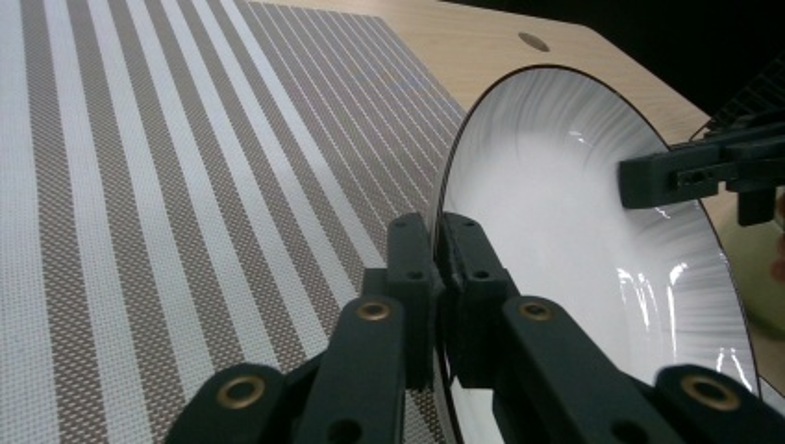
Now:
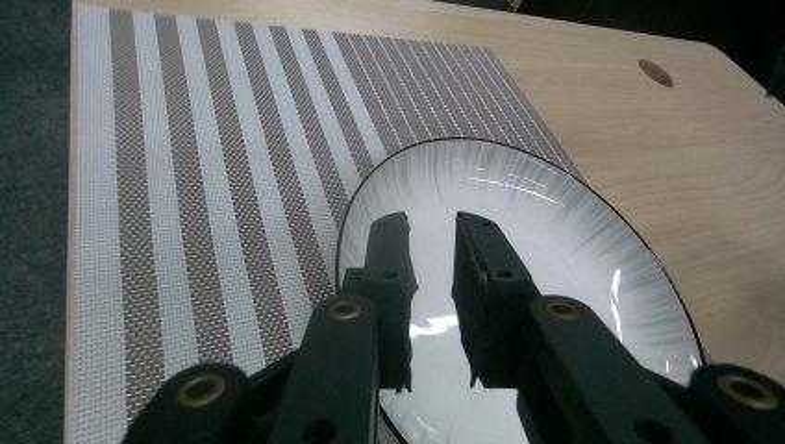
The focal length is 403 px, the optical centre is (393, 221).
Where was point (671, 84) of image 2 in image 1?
[547, 50]
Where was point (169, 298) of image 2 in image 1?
[81, 165]
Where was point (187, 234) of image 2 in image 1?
[98, 125]
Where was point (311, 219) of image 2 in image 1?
[212, 120]
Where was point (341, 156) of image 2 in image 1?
[240, 82]
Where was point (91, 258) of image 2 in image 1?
[7, 136]
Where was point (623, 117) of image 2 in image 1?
[500, 69]
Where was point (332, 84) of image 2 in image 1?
[233, 34]
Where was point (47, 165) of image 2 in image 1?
out of view
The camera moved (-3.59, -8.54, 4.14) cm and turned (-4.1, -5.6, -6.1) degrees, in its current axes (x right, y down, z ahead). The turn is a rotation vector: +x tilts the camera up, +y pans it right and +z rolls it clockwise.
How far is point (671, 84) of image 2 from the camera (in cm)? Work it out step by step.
Same point in image 1: (547, 50)
Lens distortion: small
Without the rotation = (547, 50) rotated by (4.1, 5.6, 6.1) degrees = (621, 27)
Disparity in y = 27 - 84 = -57 px
Pixels from centre = 27 - 221 = -194 px
Depth = (focal length × move down - pixels from centre × move ahead) / disparity = (403 × (-8.54) - (-194) × 4.14) / (-57) = (-3441.62 - (-803.16)) / (-57) = -2638.46 / (-57) = 46.3 cm
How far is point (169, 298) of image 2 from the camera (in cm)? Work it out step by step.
Same point in image 1: (81, 165)
Lens distortion: small
Without the rotation = (81, 165) rotated by (4.1, 5.6, 6.1) degrees = (144, 111)
Disparity in y = 111 - 298 = -187 px
Pixels from centre = 111 - 221 = -110 px
Depth = (focal length × move down - pixels from centre × move ahead) / disparity = (403 × (-8.54) - (-110) × 4.14) / (-187) = (-3441.62 - (-455.4)) / (-187) = -2986.22 / (-187) = 16.0 cm
